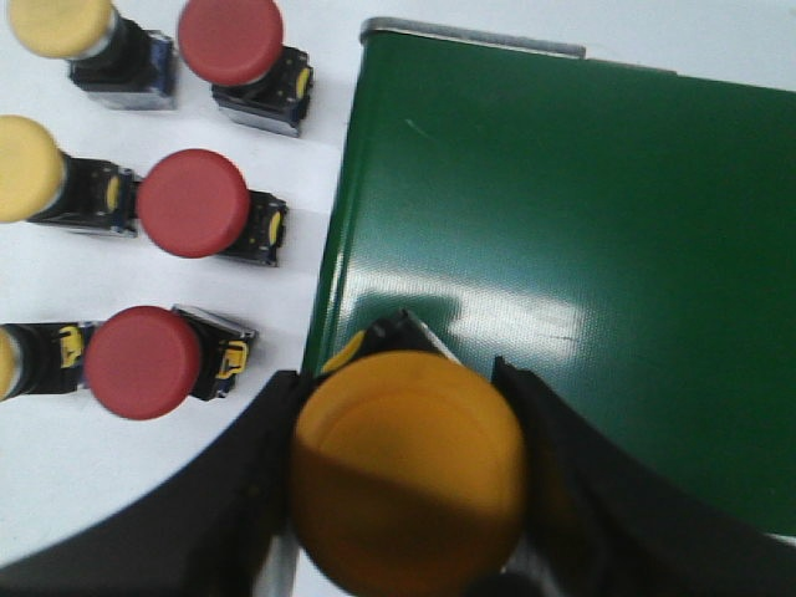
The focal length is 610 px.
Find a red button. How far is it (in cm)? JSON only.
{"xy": [194, 202], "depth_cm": 21.1}
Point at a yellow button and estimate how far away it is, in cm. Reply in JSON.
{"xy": [31, 161], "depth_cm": 21.4}
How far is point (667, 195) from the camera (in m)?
0.212
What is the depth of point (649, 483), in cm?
7.9
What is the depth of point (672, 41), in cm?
28.7
